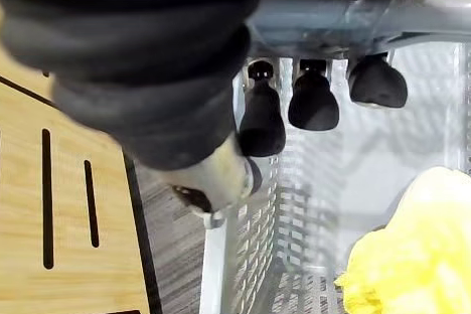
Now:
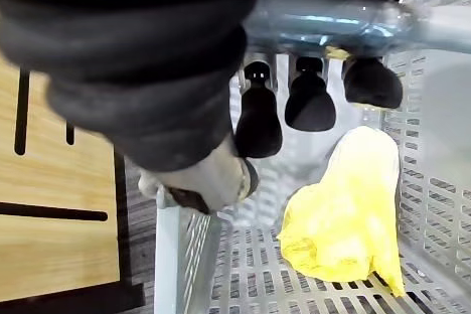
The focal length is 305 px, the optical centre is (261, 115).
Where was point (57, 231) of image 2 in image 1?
out of view
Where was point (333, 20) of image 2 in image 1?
moved
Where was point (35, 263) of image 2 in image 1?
out of view
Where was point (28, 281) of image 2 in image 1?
out of view
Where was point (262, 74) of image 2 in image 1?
on the gripper
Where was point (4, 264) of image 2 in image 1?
out of view
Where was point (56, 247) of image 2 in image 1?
out of view
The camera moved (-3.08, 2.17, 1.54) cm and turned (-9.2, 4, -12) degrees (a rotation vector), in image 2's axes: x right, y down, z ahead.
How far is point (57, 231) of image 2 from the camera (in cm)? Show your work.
In image 1: out of view, so can't triangulate
Depth by eye ≈ 39.5 cm
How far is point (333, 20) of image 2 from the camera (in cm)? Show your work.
In image 1: it moved, so can't triangulate
Depth by eye ≈ 8.8 cm
